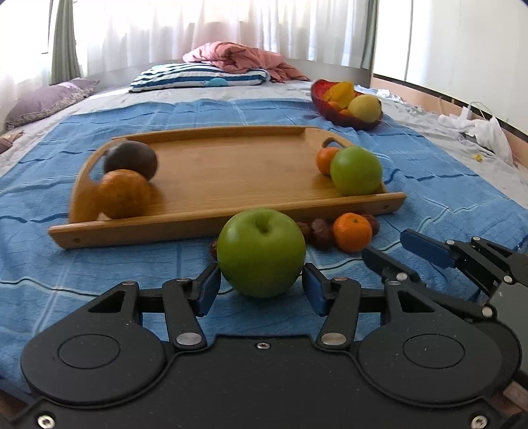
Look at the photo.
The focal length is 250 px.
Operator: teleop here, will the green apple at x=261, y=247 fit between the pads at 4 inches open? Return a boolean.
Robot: true
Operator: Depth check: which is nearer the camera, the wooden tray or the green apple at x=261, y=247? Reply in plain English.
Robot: Should be the green apple.
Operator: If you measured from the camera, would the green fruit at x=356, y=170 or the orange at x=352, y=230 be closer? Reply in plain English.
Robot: It's the orange.
